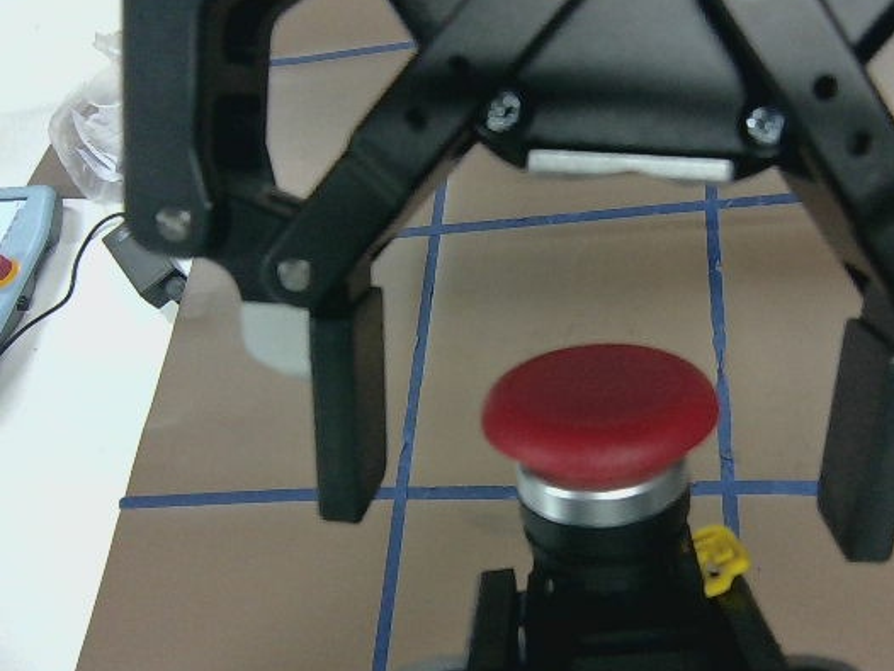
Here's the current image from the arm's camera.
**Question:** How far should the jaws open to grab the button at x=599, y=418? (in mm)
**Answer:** 39

